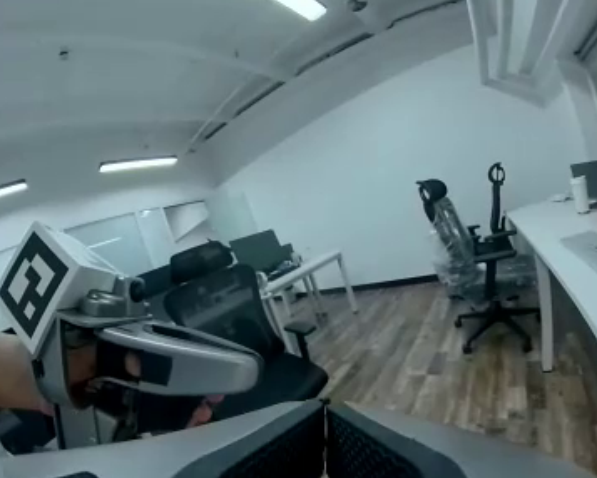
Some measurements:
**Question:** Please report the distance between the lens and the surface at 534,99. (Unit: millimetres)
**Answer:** 1749 millimetres

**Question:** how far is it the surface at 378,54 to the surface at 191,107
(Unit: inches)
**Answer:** 106.3 inches

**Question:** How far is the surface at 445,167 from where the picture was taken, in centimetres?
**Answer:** 244.6 centimetres

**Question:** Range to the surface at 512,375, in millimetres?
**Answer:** 955 millimetres

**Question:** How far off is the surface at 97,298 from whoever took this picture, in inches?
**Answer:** 6.3 inches

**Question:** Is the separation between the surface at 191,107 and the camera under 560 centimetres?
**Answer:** Yes

